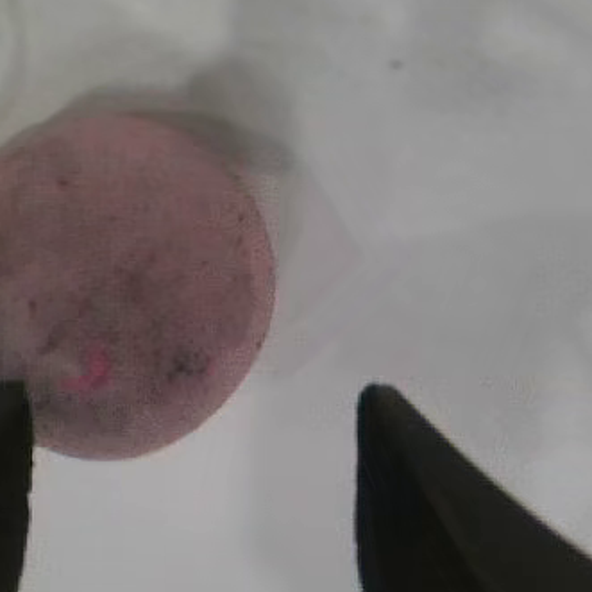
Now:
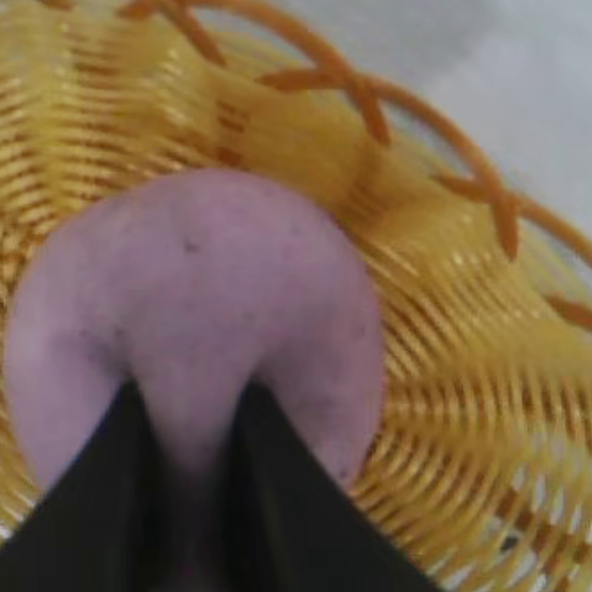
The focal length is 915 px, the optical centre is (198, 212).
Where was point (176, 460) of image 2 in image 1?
out of view
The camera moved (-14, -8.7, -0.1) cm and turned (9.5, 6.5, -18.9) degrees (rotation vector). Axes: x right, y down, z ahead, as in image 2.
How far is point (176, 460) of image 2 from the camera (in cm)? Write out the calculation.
In image 1: out of view, so can't triangulate
Estimated depth ≈ 11.0 cm
